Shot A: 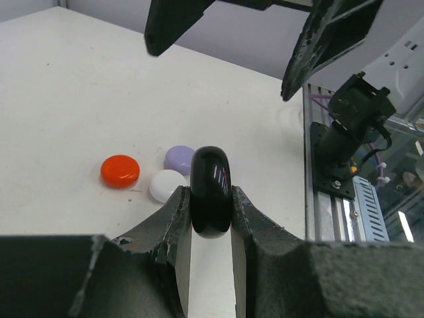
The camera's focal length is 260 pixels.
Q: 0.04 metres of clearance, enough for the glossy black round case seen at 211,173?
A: Yes
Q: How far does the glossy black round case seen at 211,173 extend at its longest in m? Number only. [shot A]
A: 0.046
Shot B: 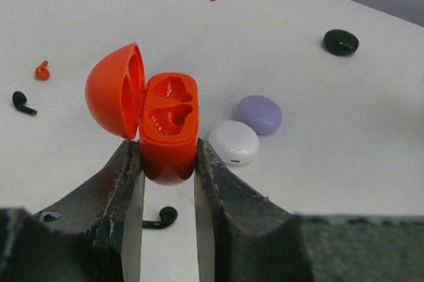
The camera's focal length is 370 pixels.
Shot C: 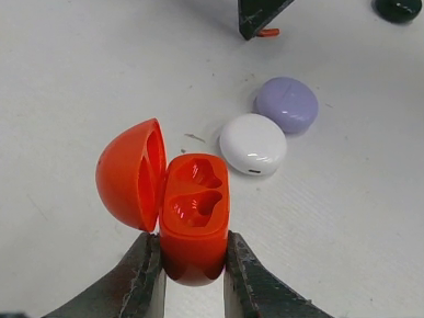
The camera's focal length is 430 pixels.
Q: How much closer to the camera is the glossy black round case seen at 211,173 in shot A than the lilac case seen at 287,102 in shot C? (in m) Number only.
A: 0.207
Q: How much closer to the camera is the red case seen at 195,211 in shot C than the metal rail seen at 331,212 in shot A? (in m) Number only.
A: 0.267
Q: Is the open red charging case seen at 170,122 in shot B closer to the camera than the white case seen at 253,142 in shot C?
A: Yes
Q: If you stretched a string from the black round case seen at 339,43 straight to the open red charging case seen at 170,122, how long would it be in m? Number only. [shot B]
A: 0.464
